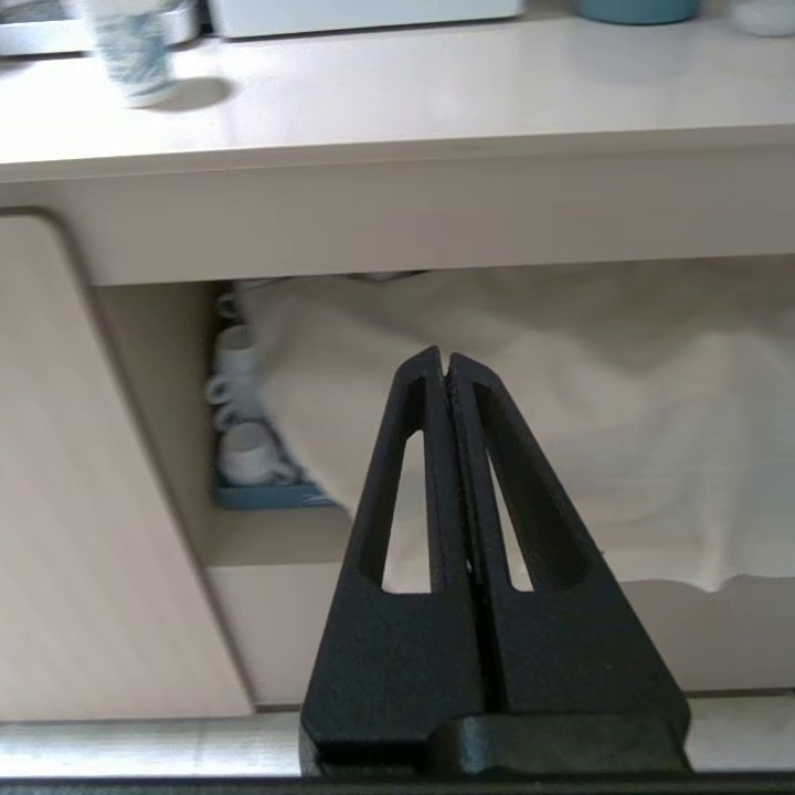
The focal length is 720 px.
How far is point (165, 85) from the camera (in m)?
0.548
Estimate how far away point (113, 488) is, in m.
0.700
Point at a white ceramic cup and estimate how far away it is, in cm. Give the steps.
Pixel: (252, 462)
Endpoints: (255, 421), (258, 485)
Size in the image = sqrt((258 - 255)^2 + (485 - 421)^2) = 64 px
Real size ≈ 7.7 cm
Distance from the camera = focal length * real size / size in the image = 720 * 7.7 / 64 = 86.6 cm
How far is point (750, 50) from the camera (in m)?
0.574
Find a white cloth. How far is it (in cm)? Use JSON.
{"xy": [693, 373], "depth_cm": 75.0}
